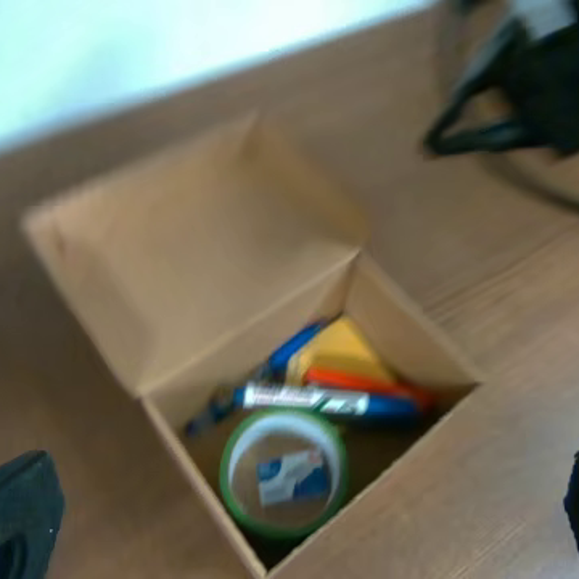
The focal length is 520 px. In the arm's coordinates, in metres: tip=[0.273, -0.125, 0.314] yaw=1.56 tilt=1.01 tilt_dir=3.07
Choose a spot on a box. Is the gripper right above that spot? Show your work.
Box: pixel (200, 250)
Going straight down, the gripper lands at: (273, 575)
Error right in the image ≈ -0.069 m
Error up in the image ≈ 0.209 m
Image right, in the arm's axes = (cos(yaw), sin(yaw)) = (cos(1.56), sin(1.56)) = (0.011, 1.000)
Image up, in the arm's axes = (-sin(yaw), cos(yaw)) = (-1.000, 0.011)
Move = error right × image right + error up × image up = -0.069 × (0.011, 1.000) + 0.209 × (-1.000, 0.011) = (-0.210, -0.067) m
Target = tip + move = (0.273, -0.125) + (-0.210, -0.067) = (0.063, -0.192) m
Distance to move = √((-0.210)² + (-0.067)²) = 0.220 m
Lined up (within 0.02 m)? 0.220 ≥ 0.02, so no
